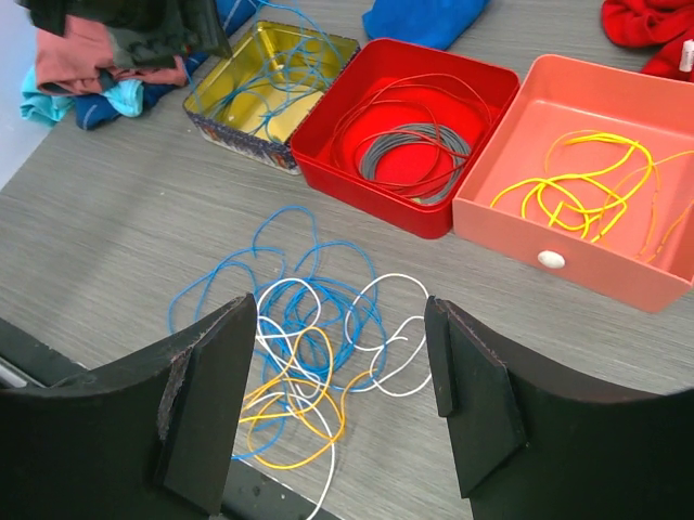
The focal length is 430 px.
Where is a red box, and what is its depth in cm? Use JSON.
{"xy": [386, 62], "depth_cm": 50.7}
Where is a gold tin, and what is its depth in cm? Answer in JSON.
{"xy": [275, 56], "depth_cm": 58.8}
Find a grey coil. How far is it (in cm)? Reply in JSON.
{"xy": [386, 143], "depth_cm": 47.7}
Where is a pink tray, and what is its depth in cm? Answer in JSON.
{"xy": [567, 94], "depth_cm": 44.3}
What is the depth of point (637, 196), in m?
0.40
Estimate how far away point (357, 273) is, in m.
0.43
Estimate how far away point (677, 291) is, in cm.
30.6
